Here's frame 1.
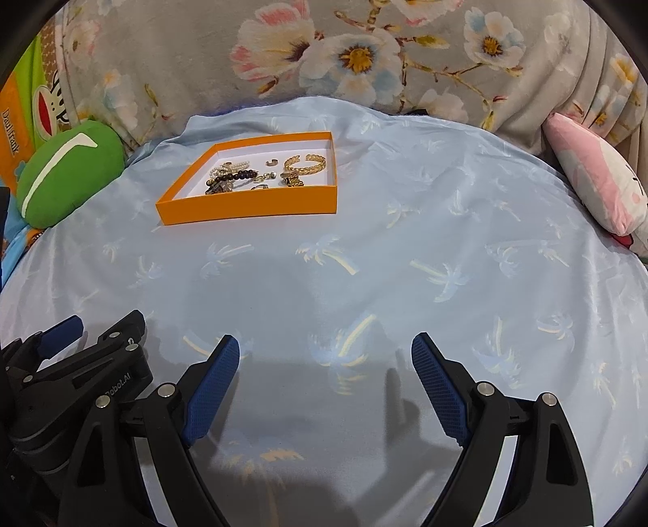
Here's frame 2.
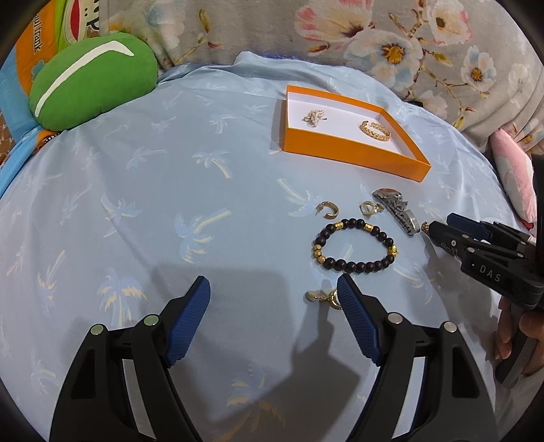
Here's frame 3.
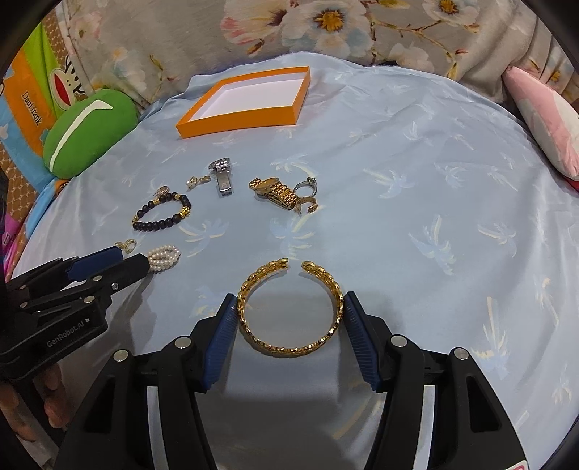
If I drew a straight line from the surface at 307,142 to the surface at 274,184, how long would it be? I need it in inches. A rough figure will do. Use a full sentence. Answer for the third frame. As the crow flies, the surface at 307,142 to the surface at 274,184 is 4 inches.
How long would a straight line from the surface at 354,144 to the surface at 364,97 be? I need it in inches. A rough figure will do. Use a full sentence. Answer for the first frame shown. Measured point to point, the surface at 354,144 and the surface at 364,97 are 8 inches apart.
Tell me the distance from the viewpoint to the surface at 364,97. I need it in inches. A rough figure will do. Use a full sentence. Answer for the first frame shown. The estimated depth of the surface at 364,97 from the camera is 18 inches.
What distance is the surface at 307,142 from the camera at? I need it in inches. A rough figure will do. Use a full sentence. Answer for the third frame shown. The image puts the surface at 307,142 at a depth of 10 inches.
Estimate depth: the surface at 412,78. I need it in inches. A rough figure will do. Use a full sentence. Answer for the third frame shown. The camera's distance to the surface at 412,78 comes out to 13 inches.
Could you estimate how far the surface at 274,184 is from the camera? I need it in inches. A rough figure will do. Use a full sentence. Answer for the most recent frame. The distance between the lens and the surface at 274,184 is 7 inches.
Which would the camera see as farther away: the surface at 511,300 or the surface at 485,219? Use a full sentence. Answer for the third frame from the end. Out of the surface at 511,300 and the surface at 485,219, the one further from the camera is the surface at 485,219.
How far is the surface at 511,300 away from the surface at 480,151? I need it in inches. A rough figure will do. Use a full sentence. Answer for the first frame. The vector from the surface at 511,300 to the surface at 480,151 has a length of 15 inches.
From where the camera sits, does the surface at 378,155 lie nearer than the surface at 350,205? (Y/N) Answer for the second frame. N
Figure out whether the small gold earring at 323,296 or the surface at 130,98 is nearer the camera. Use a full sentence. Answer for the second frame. Weighing the surface at 130,98 against the small gold earring at 323,296 for camera distance, the nearer is the small gold earring at 323,296.
